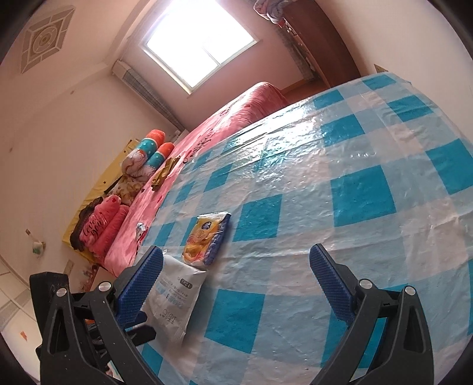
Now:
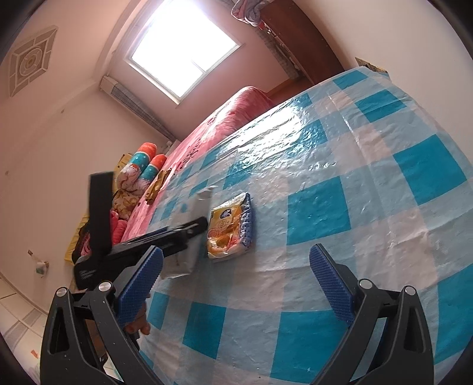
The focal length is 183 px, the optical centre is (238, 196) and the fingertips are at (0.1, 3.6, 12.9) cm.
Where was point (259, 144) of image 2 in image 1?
[291, 132]
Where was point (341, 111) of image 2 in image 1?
[374, 108]
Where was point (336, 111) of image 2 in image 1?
[370, 109]
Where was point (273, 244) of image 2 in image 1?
[318, 226]
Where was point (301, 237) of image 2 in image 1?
[349, 219]
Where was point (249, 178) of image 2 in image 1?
[283, 163]
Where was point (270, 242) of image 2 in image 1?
[315, 224]
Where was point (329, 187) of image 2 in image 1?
[372, 174]
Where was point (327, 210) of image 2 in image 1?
[372, 194]
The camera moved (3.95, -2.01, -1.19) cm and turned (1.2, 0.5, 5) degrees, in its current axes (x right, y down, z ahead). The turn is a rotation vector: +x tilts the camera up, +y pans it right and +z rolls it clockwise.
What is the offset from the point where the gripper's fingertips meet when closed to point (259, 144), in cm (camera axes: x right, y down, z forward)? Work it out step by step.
Match in image 1: (291, 132)
Lens distortion: too large to triangulate
Estimated depth ≈ 28.9 cm
Right of the camera ≈ 3.5 cm
Down from the camera ≈ -8.4 cm
Offset = (right, down, depth) - fingertips = (3.5, -8.4, 28.9) - (0.1, 3.6, 12.9) = (3.4, -12.0, 16.0) cm
Would closing now pinch that exact spot? no
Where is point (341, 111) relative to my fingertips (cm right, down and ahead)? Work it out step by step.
Match in image 1: (374, 108)
Lens distortion: too large to triangulate
Estimated depth ≈ 19.2 cm
Right of the camera ≈ 13.4 cm
Down from the camera ≈ -11.1 cm
Offset = (right, down, depth) - fingertips = (13.4, -11.1, 19.2) - (0.1, 3.6, 12.9) = (13.3, -14.7, 6.3) cm
Would closing now pinch that exact spot? no
